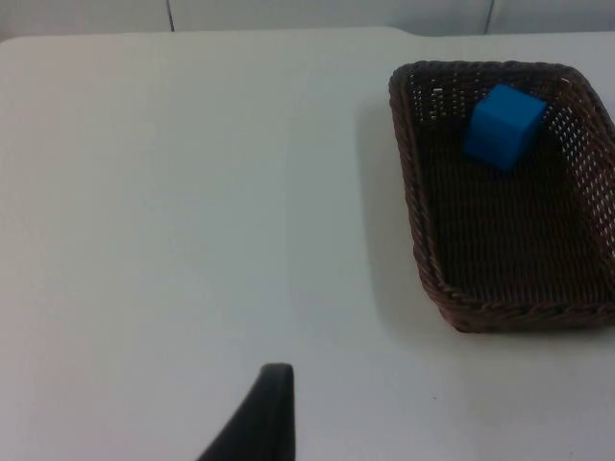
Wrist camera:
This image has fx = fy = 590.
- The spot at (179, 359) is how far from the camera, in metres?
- 0.439m
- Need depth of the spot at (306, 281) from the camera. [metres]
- 0.487m
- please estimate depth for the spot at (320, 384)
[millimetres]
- 428mm
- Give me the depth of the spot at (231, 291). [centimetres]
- 47.9cm
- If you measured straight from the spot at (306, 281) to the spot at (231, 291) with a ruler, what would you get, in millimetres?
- 62mm
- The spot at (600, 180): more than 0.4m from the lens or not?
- Yes
